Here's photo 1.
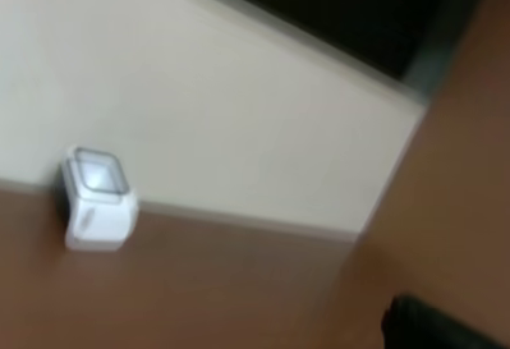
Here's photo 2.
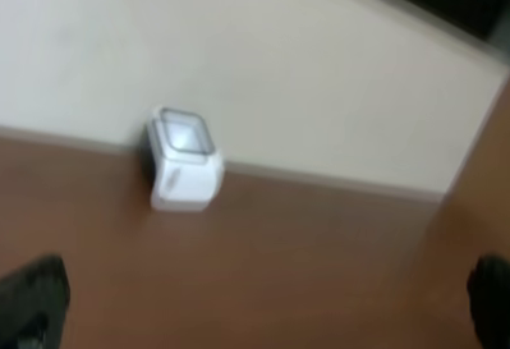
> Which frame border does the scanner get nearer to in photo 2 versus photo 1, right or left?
Right
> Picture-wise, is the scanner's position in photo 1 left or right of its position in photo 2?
Left
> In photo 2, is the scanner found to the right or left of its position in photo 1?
Right
